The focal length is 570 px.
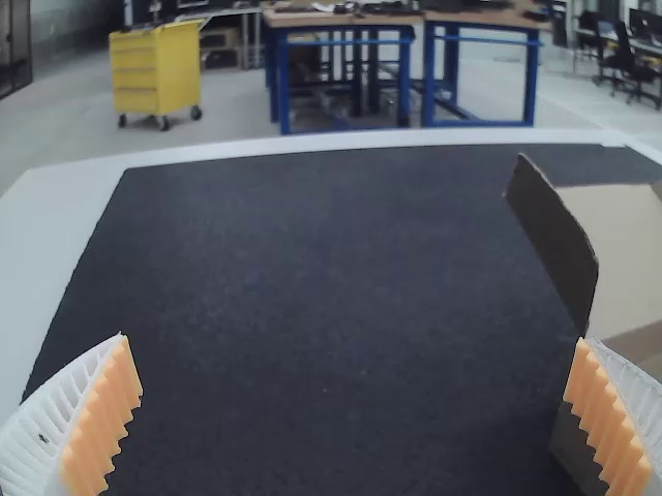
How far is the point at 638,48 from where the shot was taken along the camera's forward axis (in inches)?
229.23

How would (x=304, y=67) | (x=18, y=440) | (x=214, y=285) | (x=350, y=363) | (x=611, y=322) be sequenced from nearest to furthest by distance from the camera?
1. (x=18, y=440)
2. (x=611, y=322)
3. (x=350, y=363)
4. (x=214, y=285)
5. (x=304, y=67)

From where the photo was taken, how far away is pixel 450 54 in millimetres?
4303

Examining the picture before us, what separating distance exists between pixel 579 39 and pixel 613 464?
8.544m

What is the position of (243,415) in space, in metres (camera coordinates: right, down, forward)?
(-0.081, 0.113, 0.391)

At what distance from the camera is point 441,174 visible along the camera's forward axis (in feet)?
2.838

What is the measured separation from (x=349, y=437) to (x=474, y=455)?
8.6cm

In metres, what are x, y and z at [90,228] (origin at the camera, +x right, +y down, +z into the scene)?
(-0.356, -0.039, 0.688)

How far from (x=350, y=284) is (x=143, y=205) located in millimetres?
370

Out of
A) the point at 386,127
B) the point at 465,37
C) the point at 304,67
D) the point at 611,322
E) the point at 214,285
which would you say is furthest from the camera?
the point at 304,67

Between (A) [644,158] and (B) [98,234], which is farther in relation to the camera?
(A) [644,158]

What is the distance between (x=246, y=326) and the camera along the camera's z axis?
0.494 metres

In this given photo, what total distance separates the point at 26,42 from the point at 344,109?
5.447 m

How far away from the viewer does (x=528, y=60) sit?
10.373 ft

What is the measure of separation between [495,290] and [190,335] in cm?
29.3

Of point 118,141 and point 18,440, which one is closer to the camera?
point 18,440

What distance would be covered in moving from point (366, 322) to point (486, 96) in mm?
4799

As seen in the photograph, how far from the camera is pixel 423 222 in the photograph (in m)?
0.696

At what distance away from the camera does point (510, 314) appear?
510mm

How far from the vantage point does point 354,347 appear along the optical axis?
46.7 cm

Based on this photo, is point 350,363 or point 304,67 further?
point 304,67

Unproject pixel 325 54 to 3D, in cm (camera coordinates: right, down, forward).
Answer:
(-27.4, -177.0, 467.9)

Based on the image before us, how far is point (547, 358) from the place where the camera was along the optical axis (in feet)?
1.474
